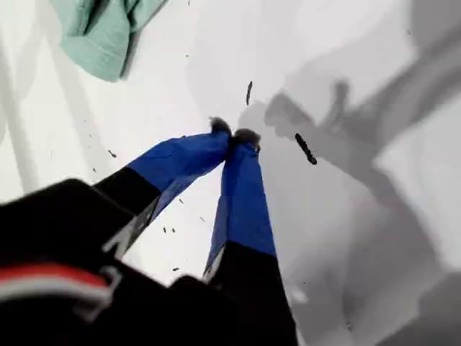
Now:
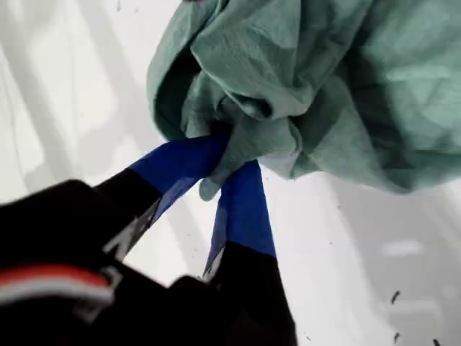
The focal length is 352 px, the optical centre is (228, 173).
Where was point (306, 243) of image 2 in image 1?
[163, 84]
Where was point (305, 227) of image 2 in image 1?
[159, 60]
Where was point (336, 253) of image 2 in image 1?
[189, 83]
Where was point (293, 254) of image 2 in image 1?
[153, 106]
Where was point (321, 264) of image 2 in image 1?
[178, 107]
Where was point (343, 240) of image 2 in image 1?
[193, 60]
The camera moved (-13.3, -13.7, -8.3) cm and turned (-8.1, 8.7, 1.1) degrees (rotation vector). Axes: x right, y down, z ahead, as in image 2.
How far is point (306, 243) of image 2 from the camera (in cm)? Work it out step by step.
Match in image 1: (163, 84)
Lens distortion: small
With the camera's turn undone = (163, 84) rotated by (8.1, -8.7, -1.1) degrees = (98, 25)
Disparity in y = 25 - 243 = -218 px
Pixels from centre = 25 - 173 = -148 px
Depth = (focal length × move down - pixels from centre × move ahead) / disparity = (352 × (-13.7) - (-148) × (-8.3)) / (-218) = (-4822.4 - 1228.4) / (-218) = -6050.8 / (-218) = 27.8 cm
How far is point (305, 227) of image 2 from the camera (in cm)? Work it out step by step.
Match in image 1: (159, 60)
Lens distortion: small
With the camera's turn undone = (159, 60) rotated by (8.1, -8.7, -1.1) degrees = (92, -3)
Disparity in y = -3 - 227 = -230 px
Pixels from centre = -3 - 173 = -176 px
Depth = (focal length × move down - pixels from centre × move ahead) / disparity = (352 × (-13.7) - (-176) × (-8.3)) / (-230) = (-4822.4 - 1460.8) / (-230) = -6283.2 / (-230) = 27.3 cm
